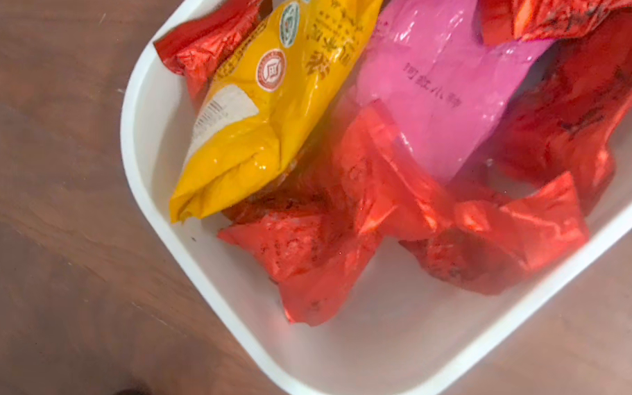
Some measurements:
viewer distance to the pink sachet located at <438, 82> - 0.185 m
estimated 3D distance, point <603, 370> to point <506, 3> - 0.159 m
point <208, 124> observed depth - 0.173 m
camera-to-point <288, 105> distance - 0.163 m
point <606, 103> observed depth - 0.165 m
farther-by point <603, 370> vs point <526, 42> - 0.028 m
